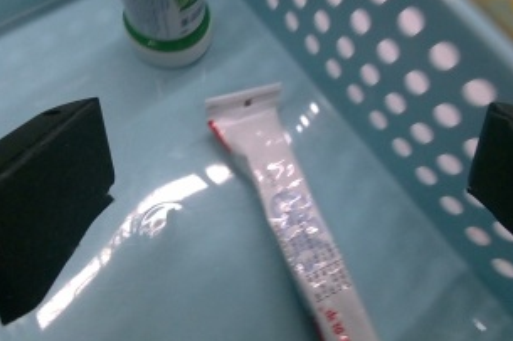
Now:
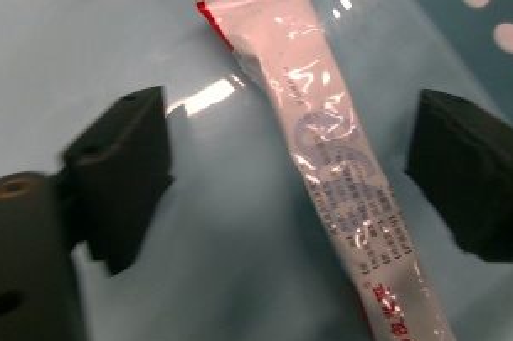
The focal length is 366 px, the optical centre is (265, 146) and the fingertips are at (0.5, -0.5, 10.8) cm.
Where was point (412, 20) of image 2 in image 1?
[347, 135]
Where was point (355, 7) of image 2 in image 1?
[309, 126]
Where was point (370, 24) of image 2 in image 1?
[320, 137]
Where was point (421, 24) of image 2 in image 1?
[352, 138]
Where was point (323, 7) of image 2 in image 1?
[288, 125]
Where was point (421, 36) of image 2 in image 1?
[352, 145]
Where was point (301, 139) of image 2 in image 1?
[274, 208]
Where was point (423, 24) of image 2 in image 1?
[353, 138]
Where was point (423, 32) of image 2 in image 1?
[354, 143]
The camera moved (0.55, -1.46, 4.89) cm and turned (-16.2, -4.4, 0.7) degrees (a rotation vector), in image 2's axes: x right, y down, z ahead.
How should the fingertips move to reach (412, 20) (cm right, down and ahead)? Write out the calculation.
Same point in image 1: (347, 135)
Lens distortion: small, but there's too little parallax to triangulate reliably
Estimated depth ≈ 11.3 cm
Right of the camera = (x − centre x) × depth / focal length = (412 − 265) × 11.3 / 366 = 4.5 cm
Down from the camera = (y − centre y) × depth / focal length = (20 − 146) × 11.3 / 366 = -3.9 cm
From the fingertips = (right, down, depth) − fingertips = (4.5, -3.9, 11.3) − (0.5, -0.5, 10.8) = (4.0, -3.4, 0.5) cm
Between the fingers? no
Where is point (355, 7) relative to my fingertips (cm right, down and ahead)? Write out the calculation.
Same point in image 1: (309, 126)
Lens distortion: small
Corrected for the turn = (309, 126) rotated by (16.2, 4.4, -0.7) degrees = (341, 16)
Shift in x = 341 − 355 = -14 px
Pixels from centre = 341 − 265 = 76 px
Depth = (focal length × move right − pixels from centre × move ahead) / shift = (366 × 0.55 − 76 × 4.89) / (-14) = (201.3 − 371.64) / (-14) = -170.34 / (-14) = 12.2 cm
Right of the camera = (x − centre x) × depth / focal length = (355 − 265) × 12.2 / 366 = 3.0 cm
Down from the camera = (y − centre y) × depth / focal length = (7 − 146) × 12.2 / 366 = -4.6 cm
From the fingertips = (right, down, depth) − fingertips = (3.0, -4.6, 12.2) − (0.5, -0.5, 10.8) = (2.5, -4.1, 1.4) cm
Between the fingers? no
